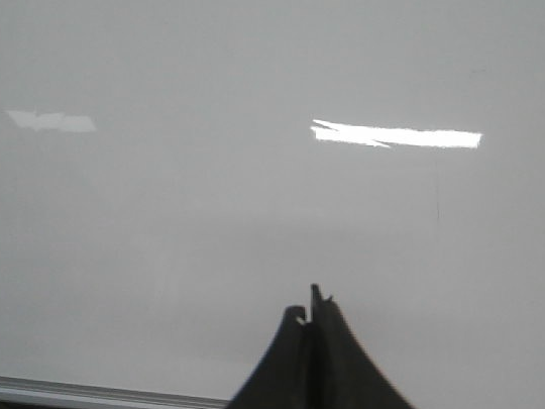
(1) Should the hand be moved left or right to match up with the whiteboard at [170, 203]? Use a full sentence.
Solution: The whiteboard at [170, 203] is positioned to the gripper's left.
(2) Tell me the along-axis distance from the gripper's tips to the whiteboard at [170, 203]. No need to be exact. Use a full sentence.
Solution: Projected onto the approach axis, the distance from the fingertips to the whiteboard at [170, 203] comes to 239mm.
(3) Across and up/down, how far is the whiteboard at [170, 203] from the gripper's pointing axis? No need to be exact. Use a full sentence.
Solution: The sideways and vertical offset from the gripper's axis to the whiteboard at [170, 203] is 102mm left and 53mm down.
